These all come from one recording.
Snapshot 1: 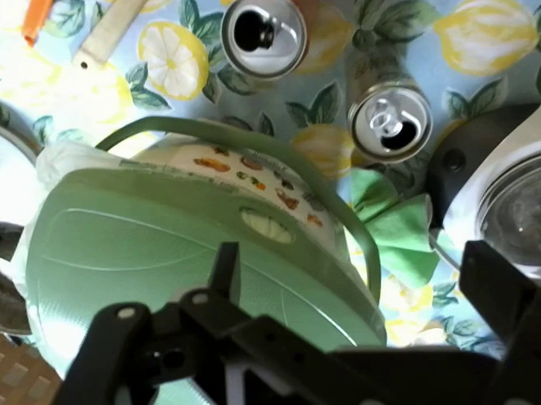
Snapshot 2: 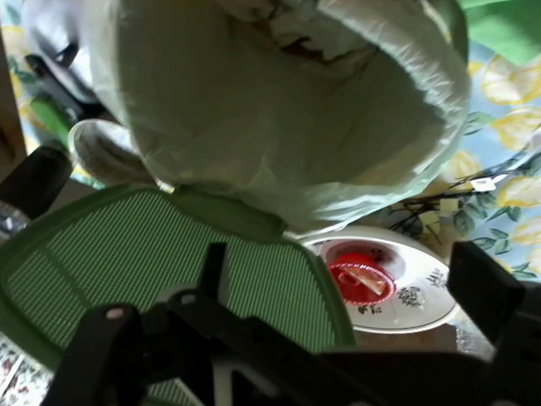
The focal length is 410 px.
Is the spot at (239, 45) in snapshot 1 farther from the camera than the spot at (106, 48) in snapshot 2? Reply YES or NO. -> NO
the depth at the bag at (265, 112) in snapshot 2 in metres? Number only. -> 0.399
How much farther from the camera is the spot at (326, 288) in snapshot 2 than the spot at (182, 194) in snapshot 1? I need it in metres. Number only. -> 0.093
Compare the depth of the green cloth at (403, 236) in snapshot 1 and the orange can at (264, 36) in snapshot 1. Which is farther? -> green cloth
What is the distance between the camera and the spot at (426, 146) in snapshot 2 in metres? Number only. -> 0.326
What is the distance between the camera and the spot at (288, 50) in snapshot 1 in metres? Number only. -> 0.258
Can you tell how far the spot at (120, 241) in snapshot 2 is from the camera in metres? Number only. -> 0.345
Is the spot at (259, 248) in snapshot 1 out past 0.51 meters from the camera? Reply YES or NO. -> NO
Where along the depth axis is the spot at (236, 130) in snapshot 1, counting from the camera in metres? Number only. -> 0.379
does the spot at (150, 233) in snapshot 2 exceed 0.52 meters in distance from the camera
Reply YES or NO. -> NO
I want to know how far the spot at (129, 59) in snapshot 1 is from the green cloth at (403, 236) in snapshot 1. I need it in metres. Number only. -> 0.343
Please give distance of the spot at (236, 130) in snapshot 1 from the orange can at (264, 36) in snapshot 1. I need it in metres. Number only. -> 0.131
